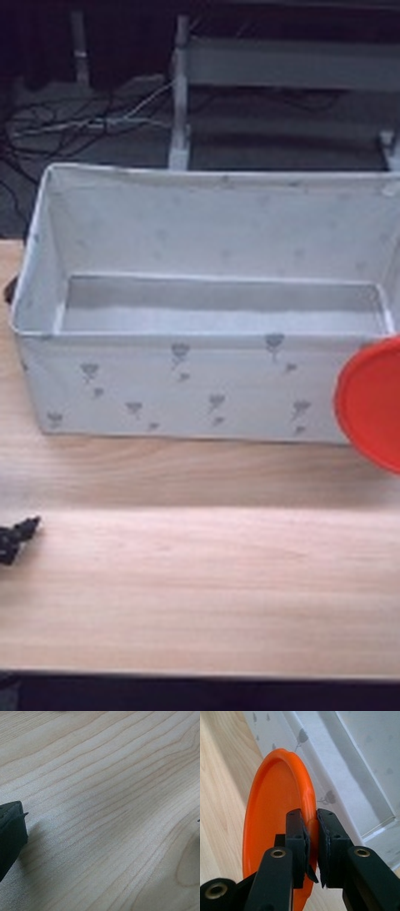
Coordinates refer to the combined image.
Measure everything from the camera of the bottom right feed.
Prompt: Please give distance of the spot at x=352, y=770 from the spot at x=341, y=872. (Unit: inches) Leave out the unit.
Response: 17.8

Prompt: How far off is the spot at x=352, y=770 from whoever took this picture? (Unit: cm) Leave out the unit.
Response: 49.5

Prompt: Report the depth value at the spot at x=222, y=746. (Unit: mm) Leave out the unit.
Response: 414

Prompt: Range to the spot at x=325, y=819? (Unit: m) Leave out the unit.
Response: 0.098

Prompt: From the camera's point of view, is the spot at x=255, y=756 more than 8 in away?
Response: yes

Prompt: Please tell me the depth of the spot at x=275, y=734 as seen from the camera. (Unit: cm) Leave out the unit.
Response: 32.0

